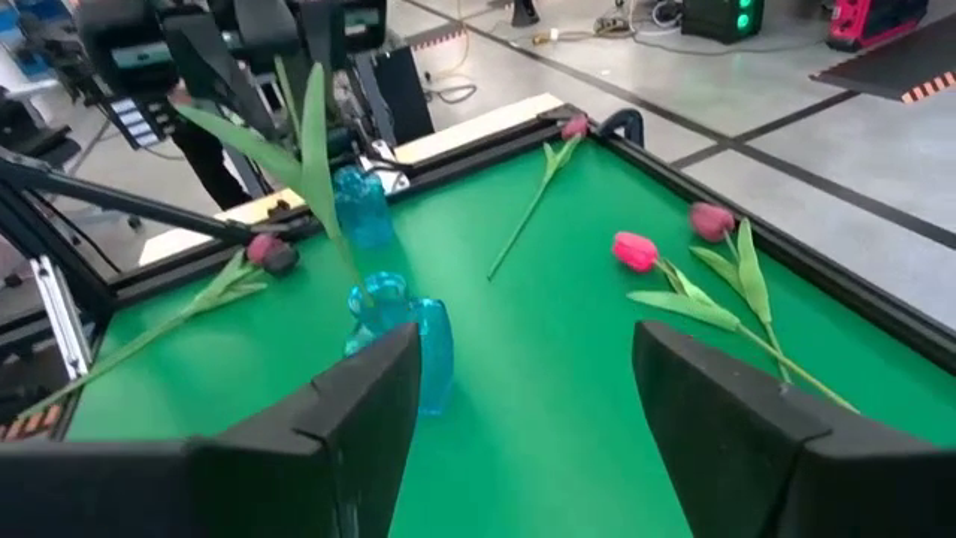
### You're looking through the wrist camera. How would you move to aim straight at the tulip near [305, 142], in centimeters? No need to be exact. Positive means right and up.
(-12, 2)

